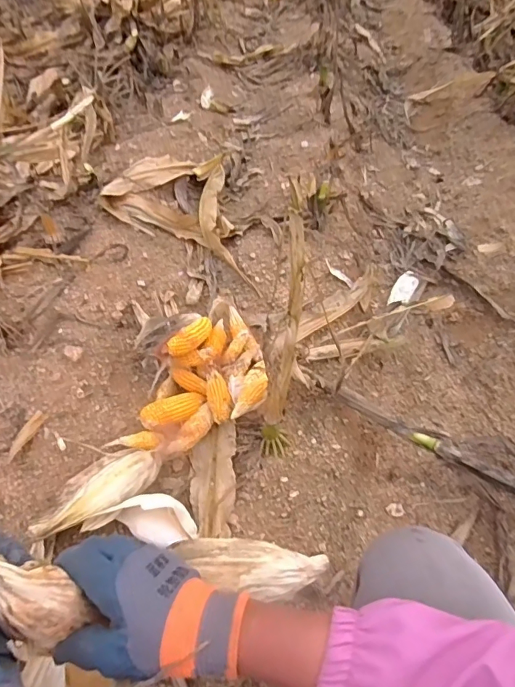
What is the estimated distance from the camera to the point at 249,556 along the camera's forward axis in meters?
0.428

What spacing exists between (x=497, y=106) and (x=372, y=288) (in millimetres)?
1121

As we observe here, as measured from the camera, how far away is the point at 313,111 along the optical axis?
5.454ft

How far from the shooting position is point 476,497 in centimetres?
86.0

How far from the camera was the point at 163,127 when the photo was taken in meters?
1.618

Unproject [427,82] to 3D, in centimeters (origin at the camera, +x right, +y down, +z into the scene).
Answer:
(77.6, -118.6, 205.4)

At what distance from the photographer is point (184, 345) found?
3.051 feet

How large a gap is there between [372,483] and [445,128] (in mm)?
1475

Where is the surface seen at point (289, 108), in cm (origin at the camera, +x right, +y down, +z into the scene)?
(12.4, -91.9, 176.6)

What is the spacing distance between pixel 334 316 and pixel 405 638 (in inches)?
30.09

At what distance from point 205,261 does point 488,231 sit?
80.4 cm

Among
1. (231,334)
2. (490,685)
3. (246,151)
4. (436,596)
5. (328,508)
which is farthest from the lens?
(246,151)

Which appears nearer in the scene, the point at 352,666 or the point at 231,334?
the point at 352,666

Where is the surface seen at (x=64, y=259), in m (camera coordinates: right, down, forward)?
(-0.478, -0.209, 1.127)

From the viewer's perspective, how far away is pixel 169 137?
1.602 meters

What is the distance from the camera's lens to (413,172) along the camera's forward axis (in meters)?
1.602

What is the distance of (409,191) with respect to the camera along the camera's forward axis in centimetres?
152.1

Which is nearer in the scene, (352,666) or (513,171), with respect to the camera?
(352,666)

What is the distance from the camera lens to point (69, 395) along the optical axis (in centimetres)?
88.5

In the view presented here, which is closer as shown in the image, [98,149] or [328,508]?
[328,508]

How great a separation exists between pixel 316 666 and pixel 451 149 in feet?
5.726

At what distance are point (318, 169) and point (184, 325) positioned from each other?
0.769 metres

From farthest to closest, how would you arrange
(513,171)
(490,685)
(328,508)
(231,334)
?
1. (513,171)
2. (231,334)
3. (328,508)
4. (490,685)
